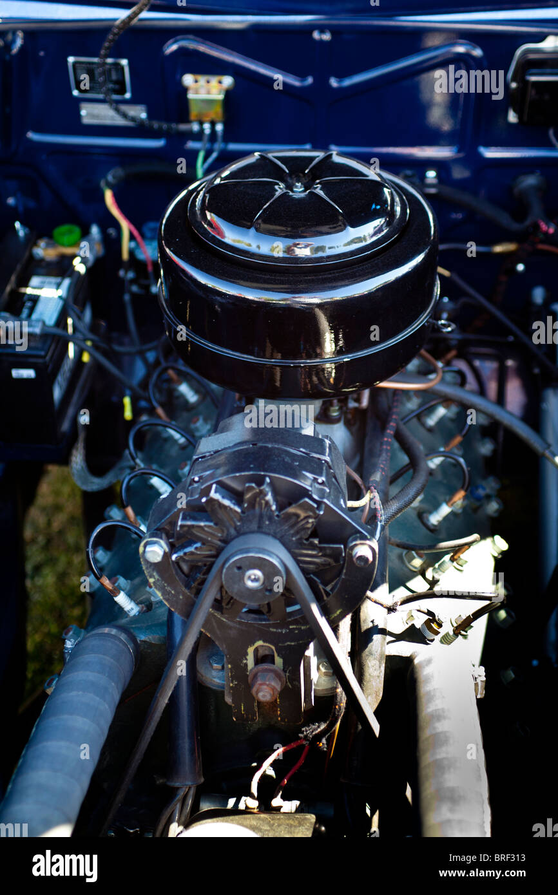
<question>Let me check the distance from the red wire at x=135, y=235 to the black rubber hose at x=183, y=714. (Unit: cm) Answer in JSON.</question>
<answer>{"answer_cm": 56.2}</answer>
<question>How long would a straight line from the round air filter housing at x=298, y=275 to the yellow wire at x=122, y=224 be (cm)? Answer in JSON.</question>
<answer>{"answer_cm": 48.0}</answer>
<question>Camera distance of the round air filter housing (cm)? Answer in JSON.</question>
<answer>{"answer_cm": 84.6}</answer>
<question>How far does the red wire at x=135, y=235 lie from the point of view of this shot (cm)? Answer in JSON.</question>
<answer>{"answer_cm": 127.9}</answer>
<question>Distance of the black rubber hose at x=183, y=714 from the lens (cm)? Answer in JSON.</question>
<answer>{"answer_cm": 89.4}</answer>
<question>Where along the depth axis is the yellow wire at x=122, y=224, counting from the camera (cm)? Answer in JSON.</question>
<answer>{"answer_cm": 128.0}</answer>
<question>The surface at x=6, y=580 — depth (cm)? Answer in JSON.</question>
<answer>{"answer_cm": 128.0}</answer>
